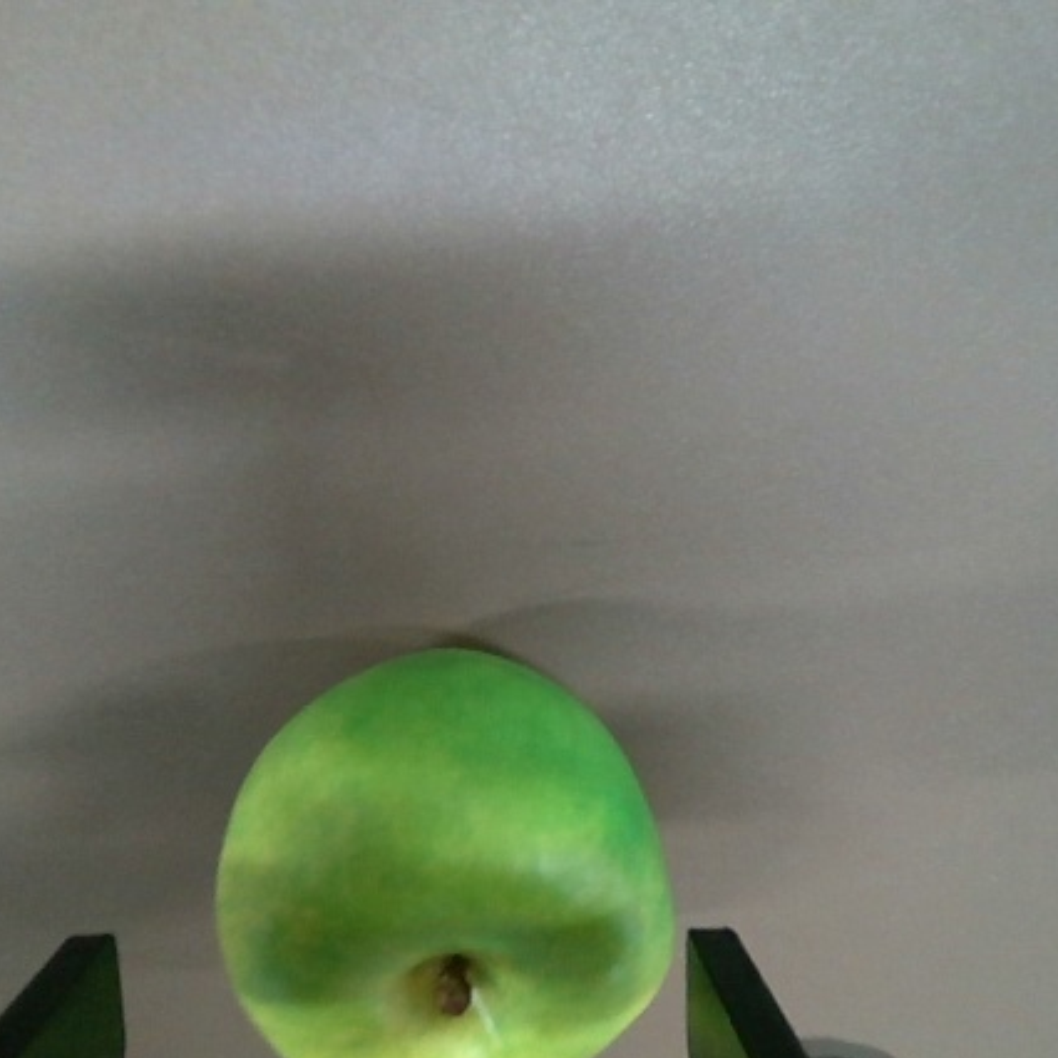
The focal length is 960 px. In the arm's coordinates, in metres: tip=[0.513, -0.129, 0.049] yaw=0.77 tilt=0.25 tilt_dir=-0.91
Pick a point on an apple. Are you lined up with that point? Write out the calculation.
Apple: pixel (448, 885)
Going straight down, the gripper lands at: (404, 949)
Error right in the image ~ 0.008 m
Error up in the image ~ 0.019 m
Image right, in the arm's axes = (cos(yaw), sin(yaw)) = (cos(0.77), sin(0.77)) = (0.718, 0.696)
Image up, in the arm's axes = (-sin(yaw), cos(yaw)) = (-0.696, 0.718)
Move = error right * image right + error up * image up = 0.008 * (0.718, 0.696) + 0.019 * (-0.696, 0.718) = (-0.007, 0.019) m
New position = tip + move = (0.513, -0.129) + (-0.007, 0.019) = (0.506, -0.110) m
Distance to move = sqrt((-0.007)**2 + 0.019**2) = 0.02025 m
Lined up (within 0.02 m)? 0.02025 >= 0.02, so no
